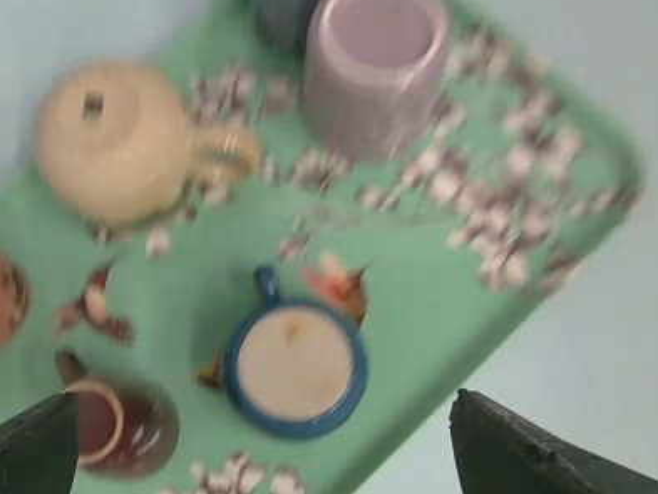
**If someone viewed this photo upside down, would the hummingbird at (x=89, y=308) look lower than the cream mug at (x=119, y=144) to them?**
no

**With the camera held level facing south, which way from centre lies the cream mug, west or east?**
east

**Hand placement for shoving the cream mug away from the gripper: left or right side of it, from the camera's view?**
right

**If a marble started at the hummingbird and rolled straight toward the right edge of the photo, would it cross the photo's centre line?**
yes

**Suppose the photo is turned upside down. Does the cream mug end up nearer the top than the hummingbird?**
no

